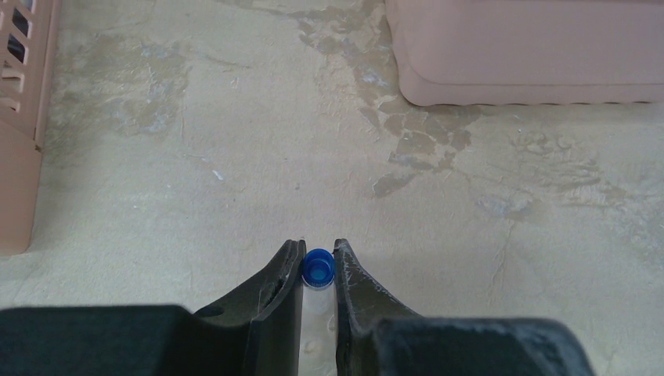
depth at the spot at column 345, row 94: 26 cm.
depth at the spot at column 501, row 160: 25 cm.
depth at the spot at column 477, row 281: 22 cm.
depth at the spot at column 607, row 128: 28 cm.
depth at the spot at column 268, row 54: 26 cm.
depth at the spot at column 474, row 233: 23 cm.
